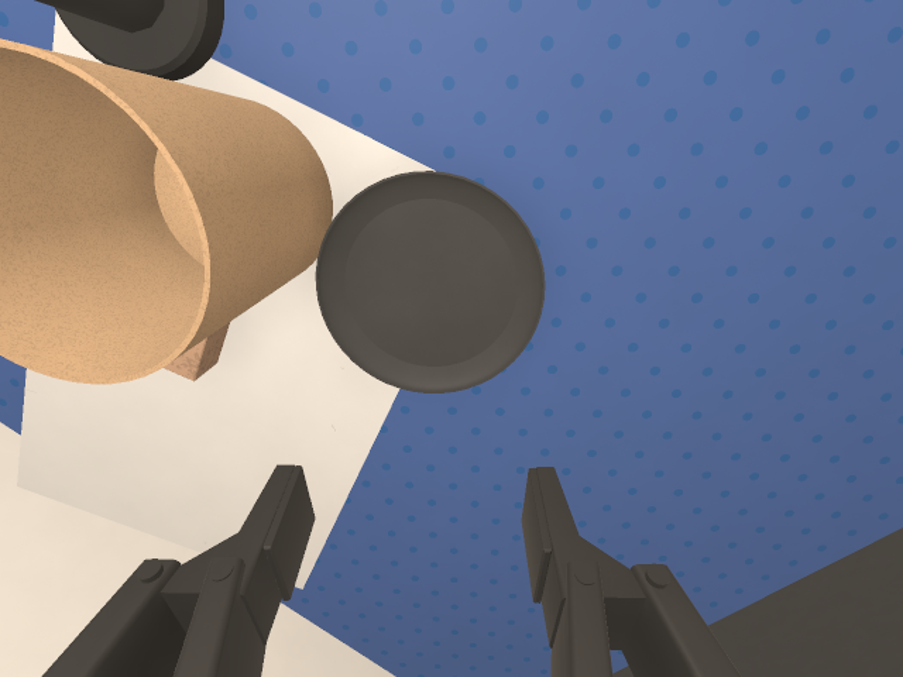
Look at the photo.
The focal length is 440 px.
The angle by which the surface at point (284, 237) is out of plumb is 0 degrees.
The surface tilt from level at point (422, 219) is 0 degrees.
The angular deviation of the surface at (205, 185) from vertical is 0 degrees.
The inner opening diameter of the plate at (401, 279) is 153 mm.
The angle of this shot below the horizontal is 67 degrees.
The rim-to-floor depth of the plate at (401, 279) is 10 mm.
